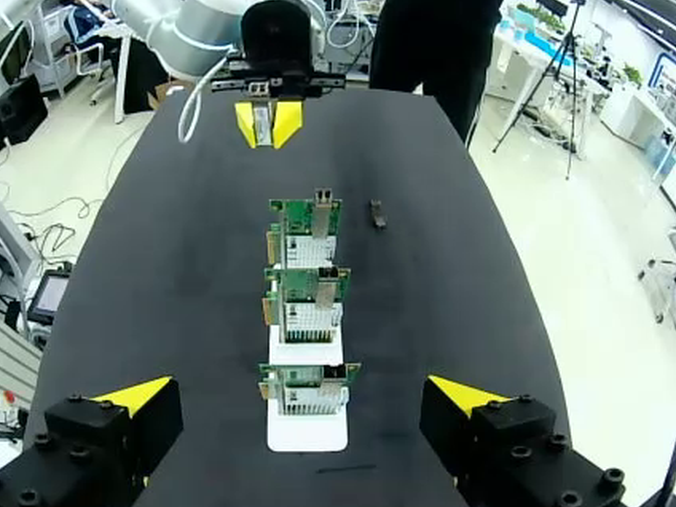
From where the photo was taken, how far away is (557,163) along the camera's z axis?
2.208m

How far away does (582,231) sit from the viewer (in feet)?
5.731

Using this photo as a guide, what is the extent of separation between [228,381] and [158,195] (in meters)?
0.334

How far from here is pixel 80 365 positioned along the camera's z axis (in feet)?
1.001

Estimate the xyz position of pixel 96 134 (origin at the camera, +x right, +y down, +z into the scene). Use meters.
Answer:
(-1.769, -0.914, 1.923)

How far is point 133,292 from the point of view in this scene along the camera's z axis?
1.240 feet

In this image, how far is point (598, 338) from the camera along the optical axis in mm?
1280

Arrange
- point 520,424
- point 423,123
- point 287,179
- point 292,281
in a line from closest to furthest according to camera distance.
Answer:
point 520,424 → point 292,281 → point 287,179 → point 423,123

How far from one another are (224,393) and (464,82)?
3.639 ft

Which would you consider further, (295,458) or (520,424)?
(295,458)

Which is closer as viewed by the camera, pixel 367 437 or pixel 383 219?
pixel 367 437

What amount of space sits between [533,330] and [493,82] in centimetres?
324.6

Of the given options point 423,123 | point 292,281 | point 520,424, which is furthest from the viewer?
point 423,123

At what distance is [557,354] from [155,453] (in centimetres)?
159.0

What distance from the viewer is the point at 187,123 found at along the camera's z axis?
2.040 feet

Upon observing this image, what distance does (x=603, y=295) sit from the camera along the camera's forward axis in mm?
1449

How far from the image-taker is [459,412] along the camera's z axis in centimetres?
8.8

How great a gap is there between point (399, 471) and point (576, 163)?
2.981 m

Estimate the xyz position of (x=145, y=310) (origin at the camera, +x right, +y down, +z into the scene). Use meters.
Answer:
(-0.237, 0.069, 0.365)

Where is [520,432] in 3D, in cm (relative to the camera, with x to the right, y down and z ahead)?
(4.8, 4.6, 6.9)

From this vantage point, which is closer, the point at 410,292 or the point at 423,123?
the point at 410,292

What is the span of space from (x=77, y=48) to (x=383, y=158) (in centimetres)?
296.5

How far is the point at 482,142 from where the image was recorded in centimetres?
218.9
